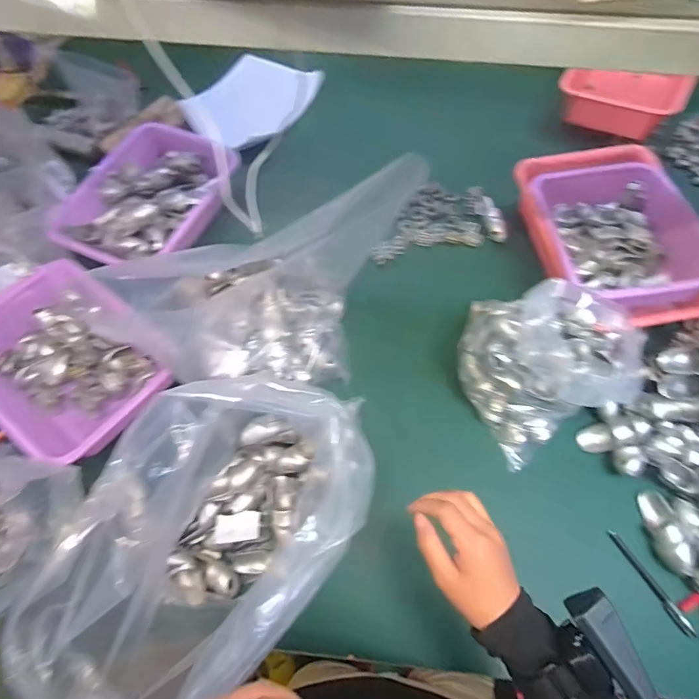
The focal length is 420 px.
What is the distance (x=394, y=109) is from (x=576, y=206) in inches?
21.87

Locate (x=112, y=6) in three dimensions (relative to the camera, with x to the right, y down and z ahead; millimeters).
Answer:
(-172, -249, 323)

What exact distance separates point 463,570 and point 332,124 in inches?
41.53

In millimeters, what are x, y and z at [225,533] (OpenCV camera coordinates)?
(-158, 236, 534)

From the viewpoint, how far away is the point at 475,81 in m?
1.002

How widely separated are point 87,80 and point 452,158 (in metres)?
0.822

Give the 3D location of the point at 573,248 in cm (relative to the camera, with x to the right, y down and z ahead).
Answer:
(38.0, -16.9, 69.1)

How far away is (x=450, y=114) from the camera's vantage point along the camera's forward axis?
1.062 m

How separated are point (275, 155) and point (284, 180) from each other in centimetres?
6.2

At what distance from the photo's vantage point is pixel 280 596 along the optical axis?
1.185 ft

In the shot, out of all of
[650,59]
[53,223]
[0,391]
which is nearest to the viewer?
[650,59]

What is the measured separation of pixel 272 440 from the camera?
0.593m

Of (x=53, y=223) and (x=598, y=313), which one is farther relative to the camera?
(x=53, y=223)

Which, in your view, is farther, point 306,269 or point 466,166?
point 466,166

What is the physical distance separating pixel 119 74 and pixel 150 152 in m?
0.155

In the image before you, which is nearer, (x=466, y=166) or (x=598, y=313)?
(x=598, y=313)

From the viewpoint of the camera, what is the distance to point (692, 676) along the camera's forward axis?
66.0 centimetres

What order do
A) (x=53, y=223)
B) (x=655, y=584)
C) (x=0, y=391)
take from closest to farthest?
(x=655, y=584) → (x=0, y=391) → (x=53, y=223)

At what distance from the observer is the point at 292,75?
98.6 cm

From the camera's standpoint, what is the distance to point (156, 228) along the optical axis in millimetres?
797

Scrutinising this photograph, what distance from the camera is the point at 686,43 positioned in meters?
0.315

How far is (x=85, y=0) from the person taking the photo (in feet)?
1.032

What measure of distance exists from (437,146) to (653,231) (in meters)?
0.612
